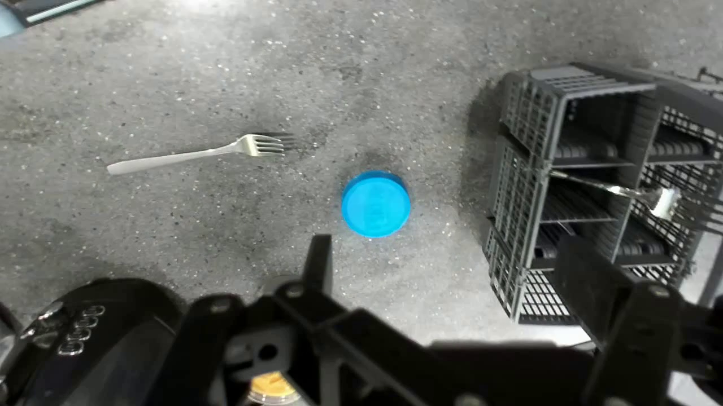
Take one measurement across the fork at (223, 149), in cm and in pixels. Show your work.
Real size ≈ 16.5 cm
Edge pixels: (120, 161), (283, 143)
Size in pixels = √((283 − 120)² + (161 − 143)²) = 164 px
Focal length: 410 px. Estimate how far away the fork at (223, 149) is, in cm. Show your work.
Distance from the camera = focal length × real size ÷ size in pixels = 410 × 16.5 ÷ 164 = 41.2 cm
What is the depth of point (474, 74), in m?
0.393
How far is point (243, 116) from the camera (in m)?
0.400
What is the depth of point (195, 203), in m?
0.441
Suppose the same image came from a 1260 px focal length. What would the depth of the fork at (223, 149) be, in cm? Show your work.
Distance from the camera = focal length × real size ÷ size in pixels = 1260 × 16.5 ÷ 164 = 126.8 cm
